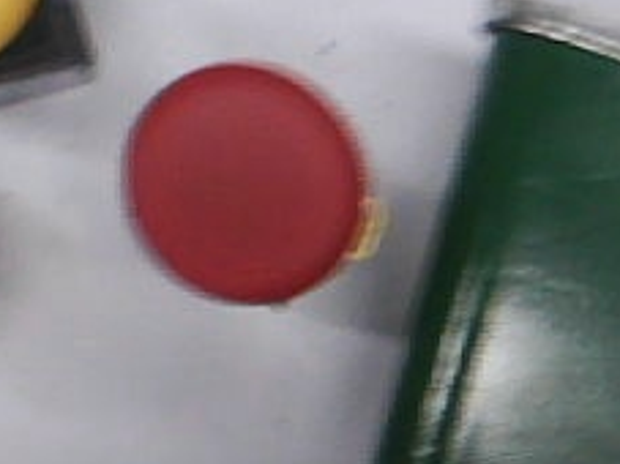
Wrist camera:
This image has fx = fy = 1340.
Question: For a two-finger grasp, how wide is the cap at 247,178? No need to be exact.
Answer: 36 millimetres

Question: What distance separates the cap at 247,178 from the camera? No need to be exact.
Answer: 208 millimetres

